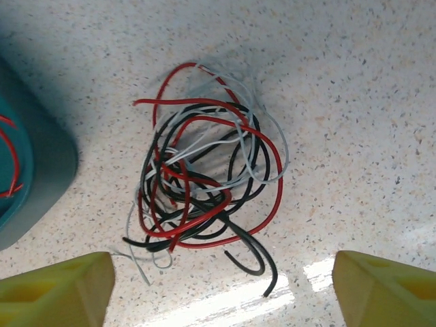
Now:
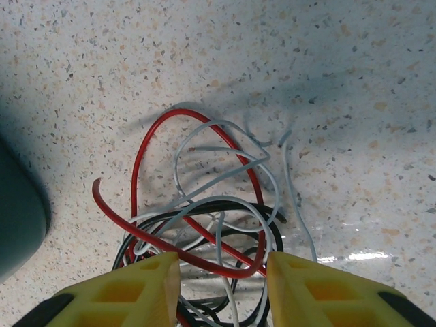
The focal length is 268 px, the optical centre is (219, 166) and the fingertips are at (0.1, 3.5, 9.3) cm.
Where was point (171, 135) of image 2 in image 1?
[179, 82]
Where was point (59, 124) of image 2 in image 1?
[95, 88]
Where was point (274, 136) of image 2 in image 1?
[244, 72]
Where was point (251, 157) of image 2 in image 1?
[233, 88]
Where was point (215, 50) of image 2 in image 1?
[206, 29]
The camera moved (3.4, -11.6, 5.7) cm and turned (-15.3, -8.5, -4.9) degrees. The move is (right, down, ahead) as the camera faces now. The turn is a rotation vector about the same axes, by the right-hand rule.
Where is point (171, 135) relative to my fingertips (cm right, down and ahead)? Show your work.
Same point in image 1: (179, 82)
Lens distortion: small
With the camera's turn undone = (179, 82) rotated by (15.3, 8.5, 4.9) degrees = (228, -7)
Shift in y = -7 - 135 = -142 px
Pixels from centre = -7 - 166 = -173 px
Depth = (focal length * move down - pixels from centre * move ahead) / shift = (268 * (-11.6) - (-173) * 5.7) / (-142) = (-3108.8 - (-986.1)) / (-142) = -2122.7 / (-142) = 14.9 cm
Right of the camera = (x - centre x) * depth / focal length = (171 - 219) * 14.9 / 268 = -2.7 cm
Down from the camera = (y - centre y) * depth / focal length = (135 - 166) * 14.9 / 268 = -1.7 cm
Offset = (right, down, depth) - fingertips = (-2.7, -1.7, 14.9) - (0.1, 3.5, 9.3) = (-2.8, -5.2, 5.6) cm
Between the fingers? no
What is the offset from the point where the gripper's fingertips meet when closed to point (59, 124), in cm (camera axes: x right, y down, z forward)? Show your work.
Same point in image 1: (95, 88)
Lens distortion: small
With the camera's turn undone = (95, 88) rotated by (15.3, 8.5, 4.9) degrees = (139, -1)
Shift in y = -1 - 124 = -125 px
Pixels from centre = -1 - 166 = -167 px
Depth = (focal length * move down - pixels from centre * move ahead) / shift = (268 * (-11.6) - (-167) * 5.7) / (-125) = (-3108.8 - (-951.9)) / (-125) = -2156.9 / (-125) = 17.3 cm
Right of the camera = (x - centre x) * depth / focal length = (59 - 219) * 17.3 / 268 = -10.3 cm
Down from the camera = (y - centre y) * depth / focal length = (124 - 166) * 17.3 / 268 = -2.7 cm
Offset = (right, down, depth) - fingertips = (-10.3, -2.7, 17.3) - (0.1, 3.5, 9.3) = (-10.4, -6.2, 8.0) cm
Between the fingers? no
